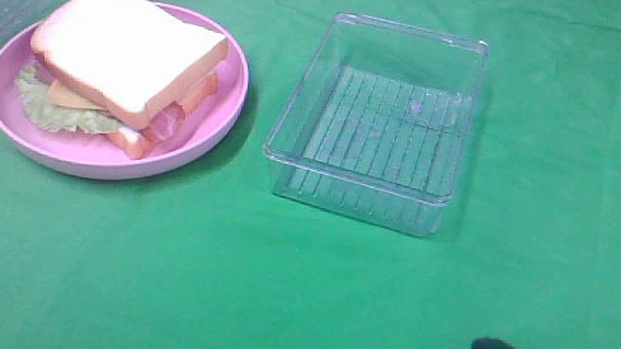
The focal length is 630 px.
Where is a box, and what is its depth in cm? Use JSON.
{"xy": [365, 144], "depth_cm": 50.8}
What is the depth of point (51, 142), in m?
0.484
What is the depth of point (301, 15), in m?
0.620
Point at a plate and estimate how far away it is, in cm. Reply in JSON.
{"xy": [78, 154], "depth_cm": 47.9}
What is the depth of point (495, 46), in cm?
59.9
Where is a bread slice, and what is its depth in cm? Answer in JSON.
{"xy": [122, 52], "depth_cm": 48.8}
